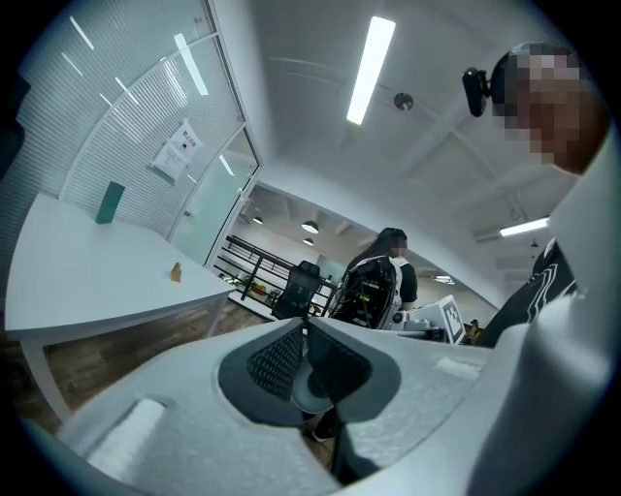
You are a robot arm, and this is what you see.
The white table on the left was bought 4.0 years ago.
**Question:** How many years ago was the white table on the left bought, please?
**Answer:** 4.0 years ago

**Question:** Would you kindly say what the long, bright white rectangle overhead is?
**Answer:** It is a ceiling light.

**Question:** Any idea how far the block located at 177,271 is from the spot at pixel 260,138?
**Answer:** 2.28 m

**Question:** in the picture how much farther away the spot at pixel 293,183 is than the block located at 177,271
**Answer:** 2.03 m

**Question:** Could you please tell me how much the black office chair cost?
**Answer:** I'm sorry, but the photo doesn't show what the chair cost, so I can't tell.

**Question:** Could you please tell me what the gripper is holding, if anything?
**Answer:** The gripper does not appear to be holding anything.

